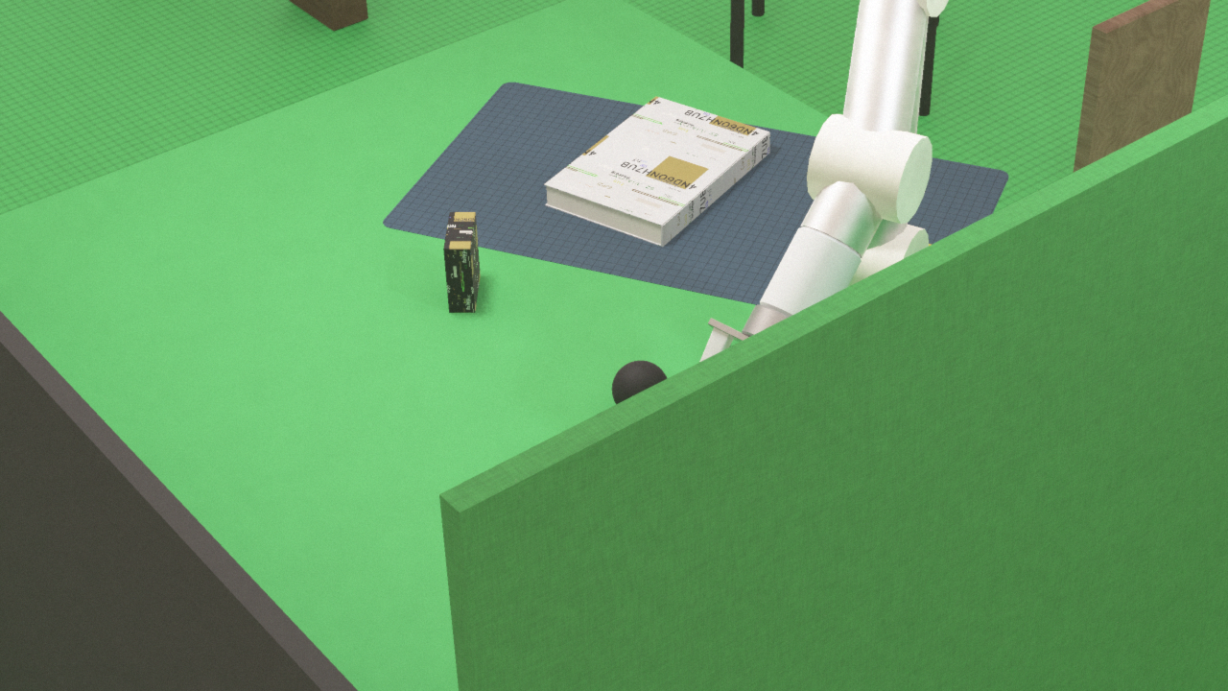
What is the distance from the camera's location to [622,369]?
197.8 centimetres

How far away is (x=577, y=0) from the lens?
271.0 cm

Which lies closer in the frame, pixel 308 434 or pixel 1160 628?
pixel 1160 628

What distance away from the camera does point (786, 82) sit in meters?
4.216

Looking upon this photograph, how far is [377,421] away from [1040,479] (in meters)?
0.737

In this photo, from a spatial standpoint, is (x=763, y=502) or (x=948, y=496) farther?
(x=948, y=496)

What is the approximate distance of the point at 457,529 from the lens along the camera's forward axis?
1.131m

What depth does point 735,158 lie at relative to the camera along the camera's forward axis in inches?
91.55

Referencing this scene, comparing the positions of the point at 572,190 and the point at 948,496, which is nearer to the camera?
the point at 948,496

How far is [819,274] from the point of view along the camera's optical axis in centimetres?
166.3

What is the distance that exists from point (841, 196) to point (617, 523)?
544 mm

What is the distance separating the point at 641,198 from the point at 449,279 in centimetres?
26.6

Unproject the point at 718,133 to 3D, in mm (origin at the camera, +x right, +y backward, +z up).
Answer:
(122, -2370, 247)

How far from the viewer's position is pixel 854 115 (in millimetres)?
1687

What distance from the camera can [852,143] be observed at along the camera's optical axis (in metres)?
1.671

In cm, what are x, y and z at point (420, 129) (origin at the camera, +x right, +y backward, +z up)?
(-23.4, -245.1, 26.2)

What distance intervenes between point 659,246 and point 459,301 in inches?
9.62

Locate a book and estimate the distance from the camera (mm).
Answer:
[657,170], 2309 mm
